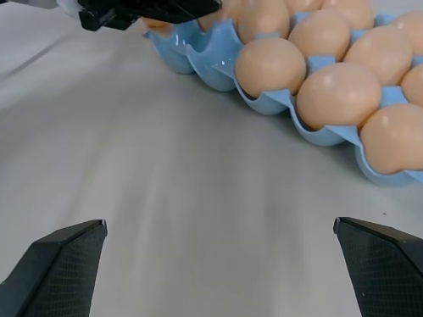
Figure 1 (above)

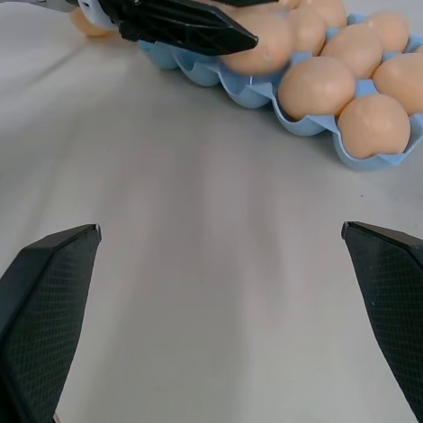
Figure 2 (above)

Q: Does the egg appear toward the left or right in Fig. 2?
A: right
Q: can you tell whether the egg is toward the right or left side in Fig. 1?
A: right
